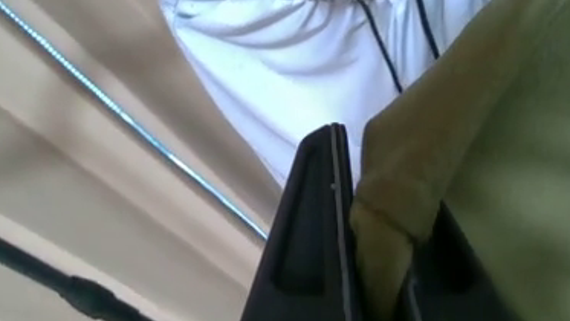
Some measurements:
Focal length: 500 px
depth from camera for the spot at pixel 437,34 The camera is 38.1 cm from the spot at pixel 437,34.
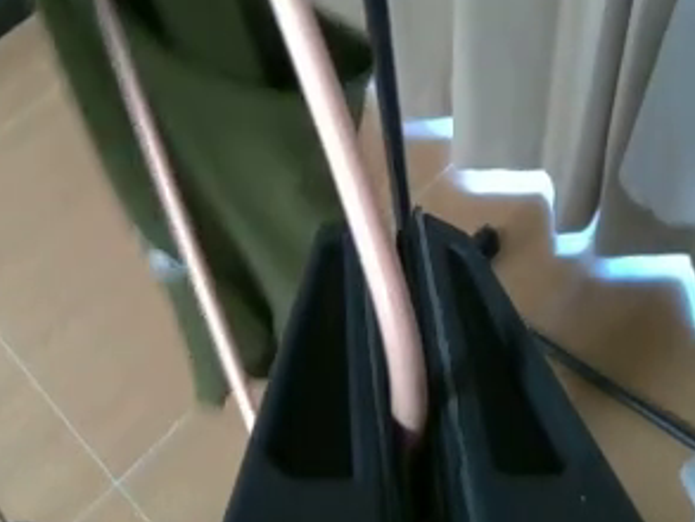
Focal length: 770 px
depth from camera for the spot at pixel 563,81 The camera is 94.6 cm from the spot at pixel 563,81.
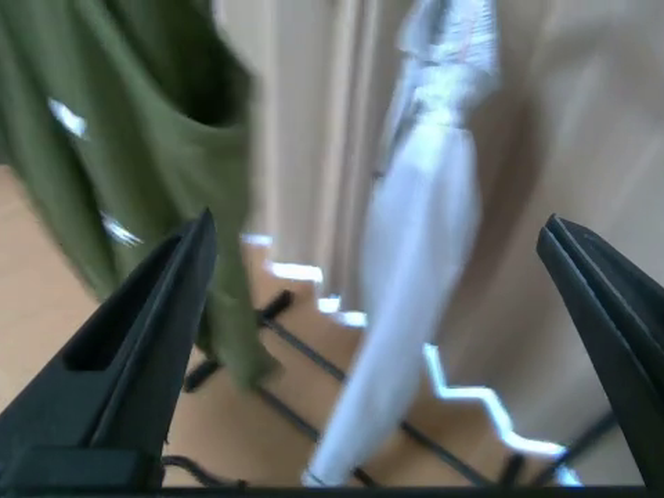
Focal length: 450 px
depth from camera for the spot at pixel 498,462 The camera is 99.2 cm from the spot at pixel 498,462.
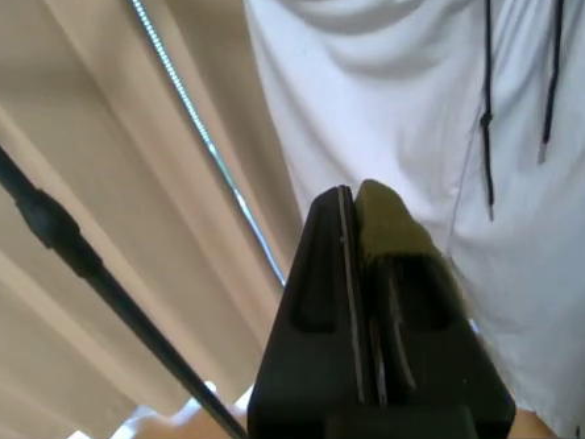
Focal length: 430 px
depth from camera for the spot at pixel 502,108 The camera is 31.2 cm from the spot at pixel 502,108.
